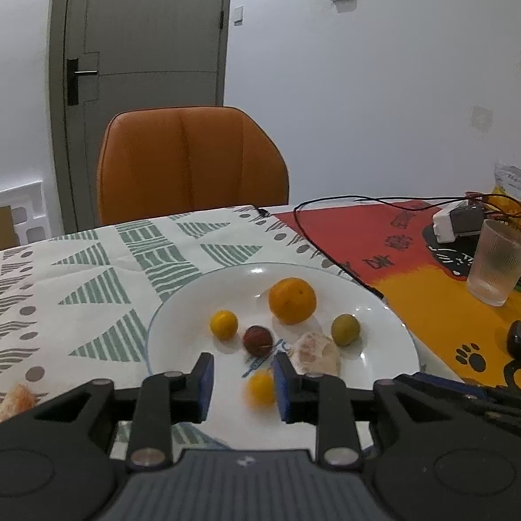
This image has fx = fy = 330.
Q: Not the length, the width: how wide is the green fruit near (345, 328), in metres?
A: 0.027m
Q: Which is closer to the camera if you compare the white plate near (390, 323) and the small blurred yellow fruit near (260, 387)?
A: the small blurred yellow fruit
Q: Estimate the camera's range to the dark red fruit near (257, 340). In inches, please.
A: 10.1in
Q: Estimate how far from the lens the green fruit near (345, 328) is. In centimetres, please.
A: 26.8cm
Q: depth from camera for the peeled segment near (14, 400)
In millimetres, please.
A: 183mm
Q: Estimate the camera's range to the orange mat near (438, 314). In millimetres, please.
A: 340mm
